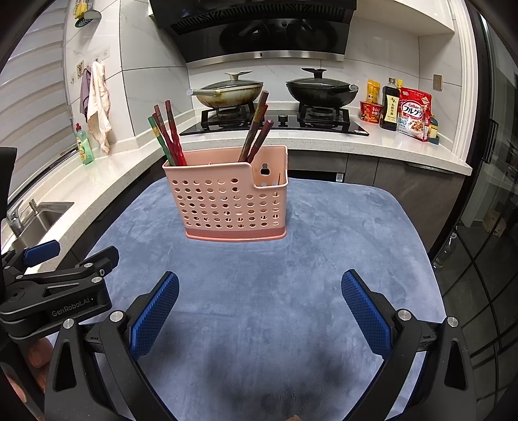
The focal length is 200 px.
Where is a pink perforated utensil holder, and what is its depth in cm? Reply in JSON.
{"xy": [225, 199], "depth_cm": 29.3}
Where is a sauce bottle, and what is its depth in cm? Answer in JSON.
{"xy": [391, 92], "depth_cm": 64.0}
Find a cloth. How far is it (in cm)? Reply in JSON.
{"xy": [99, 126], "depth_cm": 57.3}
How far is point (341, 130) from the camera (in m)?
0.66
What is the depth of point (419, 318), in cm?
19.5
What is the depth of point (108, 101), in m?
0.55
